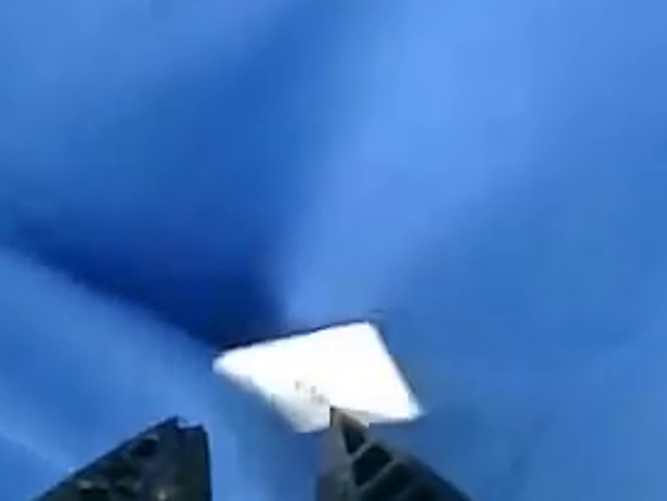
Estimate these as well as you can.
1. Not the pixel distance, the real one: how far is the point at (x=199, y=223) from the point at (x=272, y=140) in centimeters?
1.5
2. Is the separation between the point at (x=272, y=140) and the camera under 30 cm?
Yes
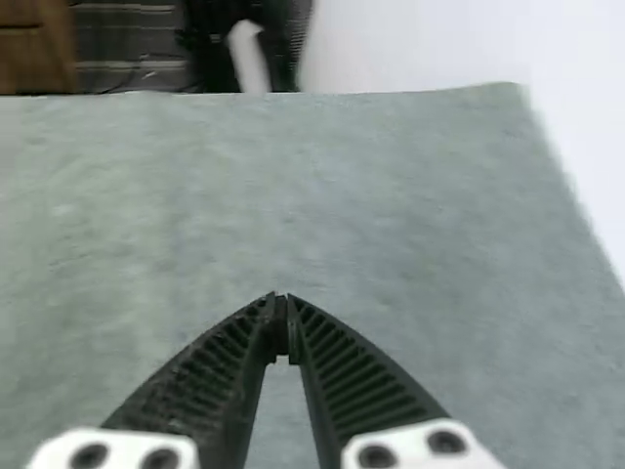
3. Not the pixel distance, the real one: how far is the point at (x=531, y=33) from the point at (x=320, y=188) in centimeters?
25.2
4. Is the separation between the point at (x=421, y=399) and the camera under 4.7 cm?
No
